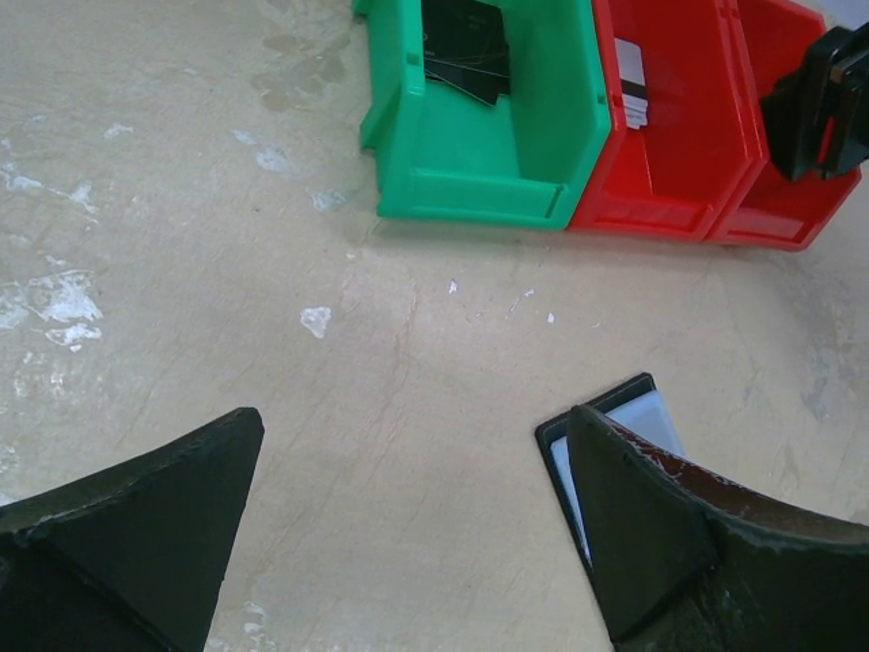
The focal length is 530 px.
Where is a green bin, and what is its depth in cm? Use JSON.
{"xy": [511, 163], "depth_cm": 35.1}
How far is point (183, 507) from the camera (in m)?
0.101
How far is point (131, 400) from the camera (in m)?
0.239
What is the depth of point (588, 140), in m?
0.290
